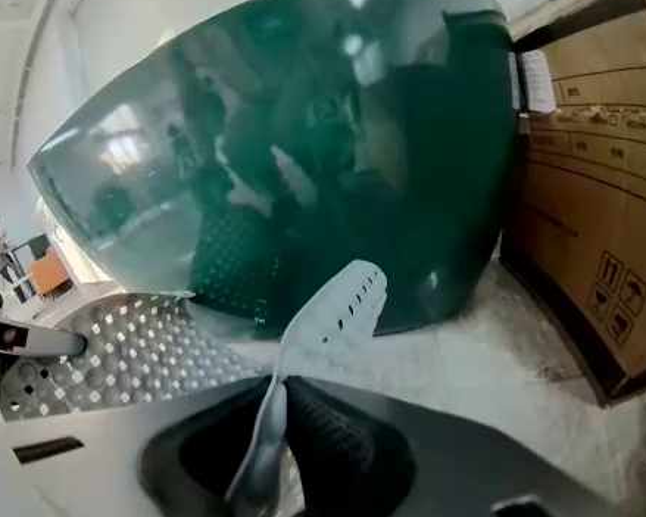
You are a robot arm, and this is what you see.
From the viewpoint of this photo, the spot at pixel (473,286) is 41.7 cm away.
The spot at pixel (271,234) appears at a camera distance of 30.7 cm.
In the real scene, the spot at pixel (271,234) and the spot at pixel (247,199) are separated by 6.0 cm, point to point.
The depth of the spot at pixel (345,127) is 22.6 cm.
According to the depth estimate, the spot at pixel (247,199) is 27.3 cm from the camera.
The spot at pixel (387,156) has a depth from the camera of 24.6 cm.
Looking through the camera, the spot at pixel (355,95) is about 20.7 cm away.
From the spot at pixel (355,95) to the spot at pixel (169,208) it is 28.9 cm.
